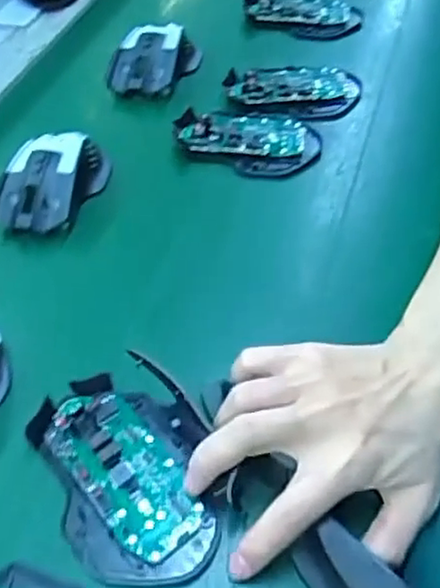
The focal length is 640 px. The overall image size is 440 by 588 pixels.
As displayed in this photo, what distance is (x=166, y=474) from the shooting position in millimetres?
339

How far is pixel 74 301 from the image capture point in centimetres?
50.7

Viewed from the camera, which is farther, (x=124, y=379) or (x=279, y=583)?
(x=124, y=379)

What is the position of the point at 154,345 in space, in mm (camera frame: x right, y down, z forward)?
(-58, 45, 564)

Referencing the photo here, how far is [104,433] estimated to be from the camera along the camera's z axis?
1.131 feet

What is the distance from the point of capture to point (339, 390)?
1.062 feet

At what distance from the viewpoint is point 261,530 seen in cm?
30.2

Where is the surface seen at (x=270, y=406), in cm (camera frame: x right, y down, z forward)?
(2.4, 5.3, 31.8)

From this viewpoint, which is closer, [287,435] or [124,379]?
[287,435]

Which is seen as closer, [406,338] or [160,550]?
[160,550]

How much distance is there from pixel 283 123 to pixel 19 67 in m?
0.275

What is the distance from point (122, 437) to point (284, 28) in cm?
45.3

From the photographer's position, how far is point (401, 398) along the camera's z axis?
0.328 m

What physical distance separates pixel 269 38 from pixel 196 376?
0.333 meters

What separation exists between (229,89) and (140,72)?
80 mm

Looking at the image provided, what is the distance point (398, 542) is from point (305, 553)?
0.137 feet

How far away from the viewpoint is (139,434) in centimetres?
35.1

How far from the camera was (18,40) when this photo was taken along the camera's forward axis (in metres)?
0.630

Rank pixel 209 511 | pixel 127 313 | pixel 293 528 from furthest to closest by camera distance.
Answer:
pixel 127 313, pixel 209 511, pixel 293 528

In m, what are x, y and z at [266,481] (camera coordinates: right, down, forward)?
(0.023, 0.096, 0.343)

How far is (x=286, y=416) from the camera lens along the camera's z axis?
312 mm

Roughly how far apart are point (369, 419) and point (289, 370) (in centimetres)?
4.4

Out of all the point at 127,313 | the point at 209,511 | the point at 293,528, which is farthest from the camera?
the point at 127,313
